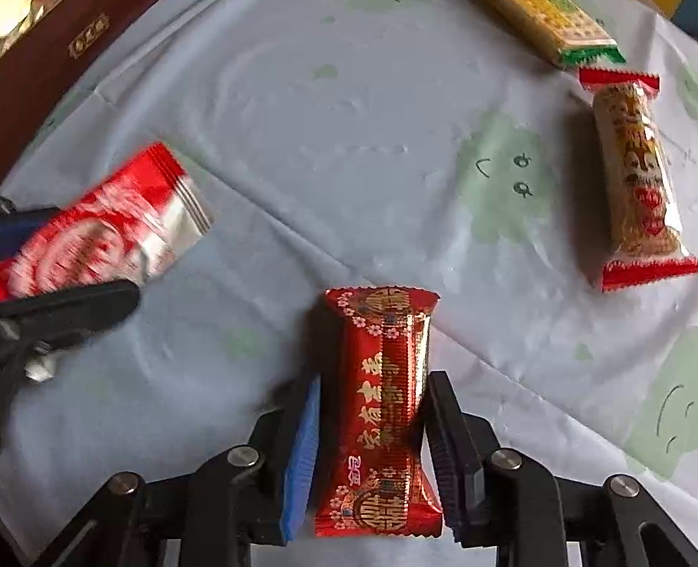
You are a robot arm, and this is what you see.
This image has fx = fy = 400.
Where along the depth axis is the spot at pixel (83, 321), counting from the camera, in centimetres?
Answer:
About 10.8 cm
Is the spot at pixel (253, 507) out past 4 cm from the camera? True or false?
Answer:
True
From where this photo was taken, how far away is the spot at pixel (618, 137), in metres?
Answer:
About 0.138 m
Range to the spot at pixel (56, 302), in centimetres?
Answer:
About 9.8 cm
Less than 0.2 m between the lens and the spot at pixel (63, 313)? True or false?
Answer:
True
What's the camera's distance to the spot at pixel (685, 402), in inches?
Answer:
About 4.6 in
